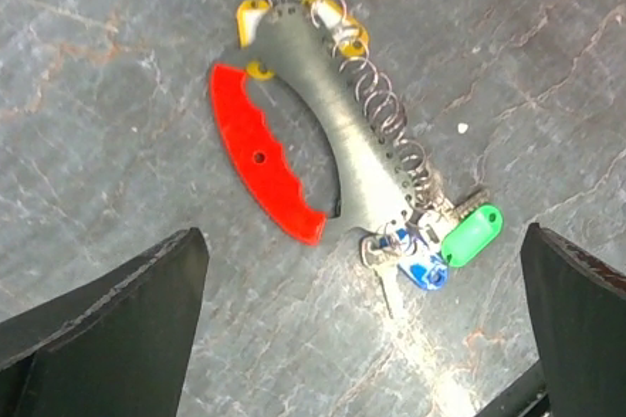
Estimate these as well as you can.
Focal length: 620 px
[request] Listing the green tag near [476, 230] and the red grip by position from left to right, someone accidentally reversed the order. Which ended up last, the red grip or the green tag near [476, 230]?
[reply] the red grip
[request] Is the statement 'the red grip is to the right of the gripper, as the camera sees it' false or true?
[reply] false
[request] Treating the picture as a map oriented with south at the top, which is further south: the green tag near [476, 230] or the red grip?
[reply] the red grip
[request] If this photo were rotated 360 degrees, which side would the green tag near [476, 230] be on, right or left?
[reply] right
